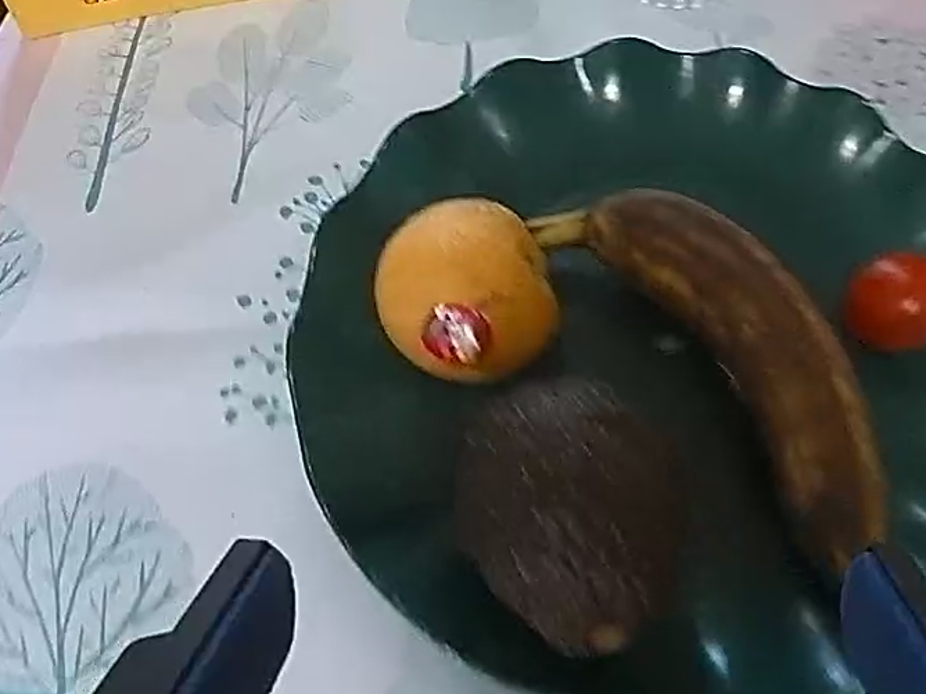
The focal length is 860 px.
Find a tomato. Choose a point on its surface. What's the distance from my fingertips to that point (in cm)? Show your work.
Where the fingertips would meet: at (556, 554), depth ≈ 13.1 cm
Tomato: at (905, 302), depth ≈ 25.9 cm
Forward = object depth - fingertip depth = 25.9 - 13.1 = 12.8 cm
Right of the fingertips ≈ 11.2 cm
Down from the fingertips ≈ -4.4 cm
Distance = √(forward² + right² + down²) = √(12.8² + 11.2² + (-4.4)²) = 17.6 cm
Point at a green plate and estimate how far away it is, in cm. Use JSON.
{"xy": [806, 165], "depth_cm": 30.8}
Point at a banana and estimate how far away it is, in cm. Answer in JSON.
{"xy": [682, 252], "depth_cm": 25.7}
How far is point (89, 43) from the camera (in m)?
0.37
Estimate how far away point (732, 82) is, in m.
0.31
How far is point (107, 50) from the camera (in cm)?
36.7
